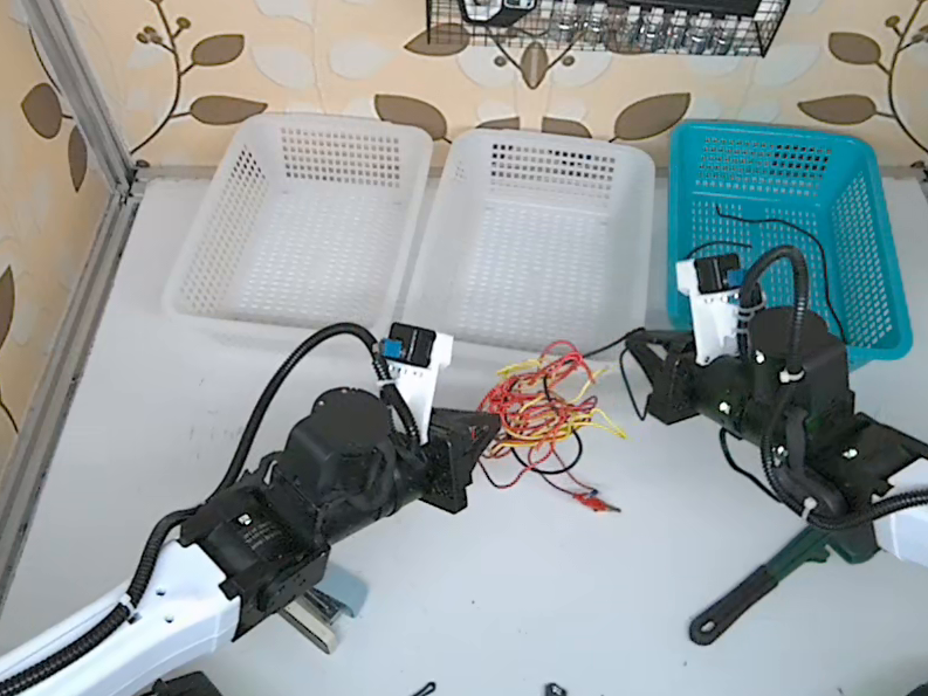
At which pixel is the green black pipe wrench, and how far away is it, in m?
(795, 556), 0.865 m
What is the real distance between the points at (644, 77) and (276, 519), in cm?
77.3
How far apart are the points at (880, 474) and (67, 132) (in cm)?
104.3
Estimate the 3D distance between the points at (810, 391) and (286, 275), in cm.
70.4
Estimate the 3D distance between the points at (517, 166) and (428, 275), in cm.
23.4
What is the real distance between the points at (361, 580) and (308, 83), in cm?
62.9
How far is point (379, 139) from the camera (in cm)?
114.3
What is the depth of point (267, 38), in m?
1.085
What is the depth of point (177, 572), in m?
0.542
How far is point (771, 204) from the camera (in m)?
1.184
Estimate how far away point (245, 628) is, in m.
0.566
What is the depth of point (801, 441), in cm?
63.4
